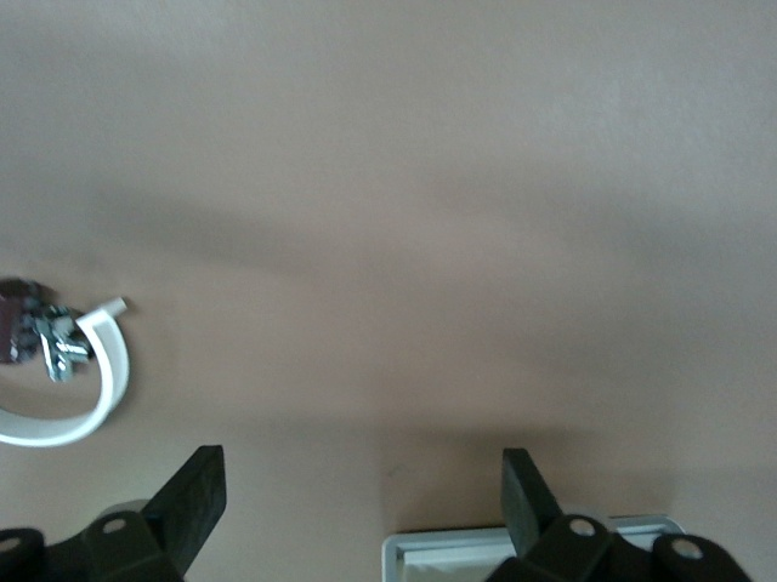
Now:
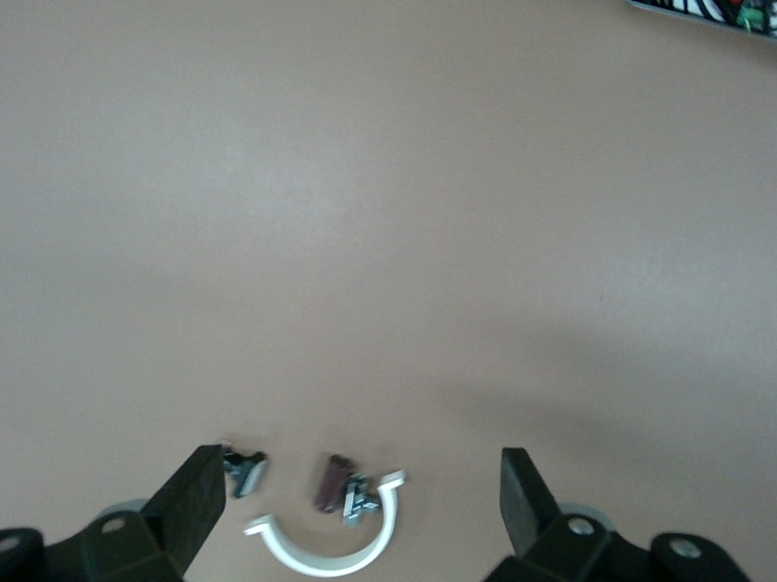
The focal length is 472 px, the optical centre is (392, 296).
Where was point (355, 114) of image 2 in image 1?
out of view
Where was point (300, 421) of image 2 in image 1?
out of view
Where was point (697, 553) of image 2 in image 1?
on the gripper
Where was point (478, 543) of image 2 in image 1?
[257, 394]
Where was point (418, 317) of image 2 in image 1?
[82, 20]
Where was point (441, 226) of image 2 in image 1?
out of view
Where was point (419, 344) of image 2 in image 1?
[99, 79]
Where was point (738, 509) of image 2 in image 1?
[619, 334]
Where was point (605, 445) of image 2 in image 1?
[431, 249]
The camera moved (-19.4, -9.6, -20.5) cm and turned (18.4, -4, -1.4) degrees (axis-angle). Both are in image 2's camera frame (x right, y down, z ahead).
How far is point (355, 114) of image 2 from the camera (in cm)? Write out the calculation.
Same point in image 1: out of view, so can't triangulate
Depth by eye ≈ 52.6 cm
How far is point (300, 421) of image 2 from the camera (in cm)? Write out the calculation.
Same point in image 1: out of view, so can't triangulate
Depth by eye ≈ 56.3 cm
